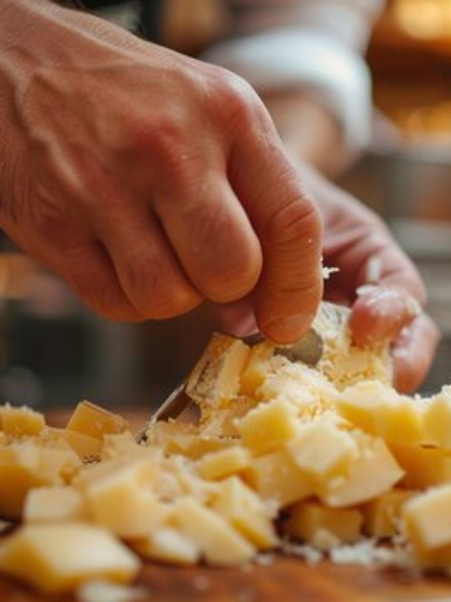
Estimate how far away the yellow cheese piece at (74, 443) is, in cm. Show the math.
Edges: (40, 433), (99, 457)
Actual size ≈ 2.2 cm
Size in pixels = √((99 - 40)² + (457 - 433)²) = 64 px
Focal length ≈ 1430 px
Distance from the camera = focal length · actual size / size in pixels = 1430 · 2.2 / 64 = 49.2 cm
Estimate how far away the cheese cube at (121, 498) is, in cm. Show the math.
Edges: (85, 510), (168, 510)
Actual size ≈ 2.4 cm
Size in pixels = 168 - 85 = 83 px
Distance from the camera = focal length · actual size / size in pixels = 1430 · 2.4 / 83 = 41.3 cm
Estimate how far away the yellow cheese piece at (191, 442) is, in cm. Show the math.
Edges: (144, 433), (239, 443)
Actual size ≈ 3.2 cm
Size in pixels = √((239 - 144)² + (443 - 433)²) = 96 px
Distance from the camera = focal length · actual size / size in pixels = 1430 · 3.2 / 96 = 47.7 cm
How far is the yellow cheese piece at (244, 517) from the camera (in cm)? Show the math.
Edges: (218, 486), (278, 540)
Actual size ≈ 2.4 cm
Size in pixels = √((278 - 218)² + (540 - 486)²) = 81 px
Distance from the camera = focal length · actual size / size in pixels = 1430 · 2.4 / 81 = 42.4 cm
